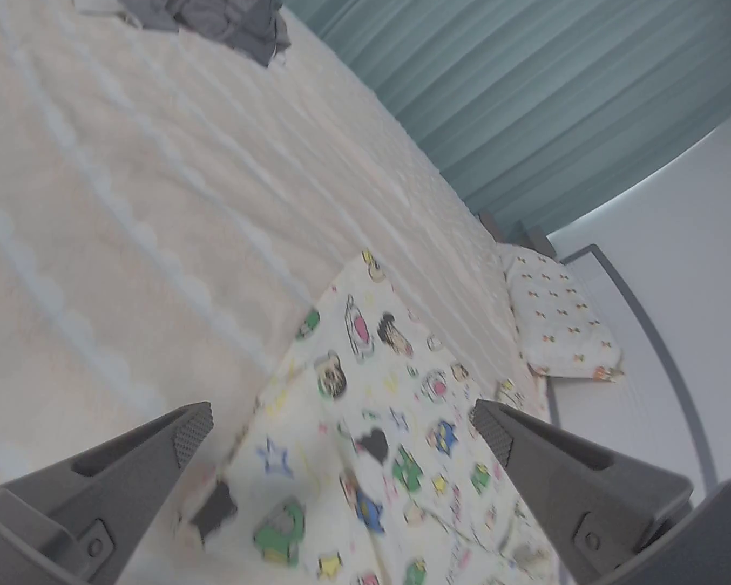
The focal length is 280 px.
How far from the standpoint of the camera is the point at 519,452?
7.0 centimetres

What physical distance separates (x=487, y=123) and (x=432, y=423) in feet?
4.76

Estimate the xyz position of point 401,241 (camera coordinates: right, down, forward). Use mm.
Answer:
(61, -85, 464)

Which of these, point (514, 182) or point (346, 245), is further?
point (514, 182)

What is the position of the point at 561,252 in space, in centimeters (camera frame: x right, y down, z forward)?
(107.0, -19.6, 135.0)

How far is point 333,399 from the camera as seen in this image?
0.23 m

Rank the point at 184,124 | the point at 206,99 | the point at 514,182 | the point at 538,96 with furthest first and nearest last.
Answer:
the point at 514,182 → the point at 538,96 → the point at 206,99 → the point at 184,124

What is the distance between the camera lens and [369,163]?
52.1 cm

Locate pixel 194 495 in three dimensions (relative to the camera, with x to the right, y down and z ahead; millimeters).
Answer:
(-94, 118, 123)

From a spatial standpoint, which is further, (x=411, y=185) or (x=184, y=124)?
(x=411, y=185)

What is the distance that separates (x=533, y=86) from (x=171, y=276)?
1628 millimetres

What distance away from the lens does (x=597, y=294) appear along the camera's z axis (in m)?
1.02

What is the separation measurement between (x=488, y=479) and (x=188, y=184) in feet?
1.70

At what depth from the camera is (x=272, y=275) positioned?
23.6 centimetres

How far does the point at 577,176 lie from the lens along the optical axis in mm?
1276

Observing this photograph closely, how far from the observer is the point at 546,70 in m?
0.97

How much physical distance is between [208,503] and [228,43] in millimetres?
619

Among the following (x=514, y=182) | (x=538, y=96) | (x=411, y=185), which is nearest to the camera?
(x=411, y=185)

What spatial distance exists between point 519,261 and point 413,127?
84.9 centimetres

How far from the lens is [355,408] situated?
238 millimetres

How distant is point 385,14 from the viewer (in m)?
0.95

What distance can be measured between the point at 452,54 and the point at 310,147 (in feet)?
3.99

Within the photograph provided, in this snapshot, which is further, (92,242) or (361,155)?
(361,155)
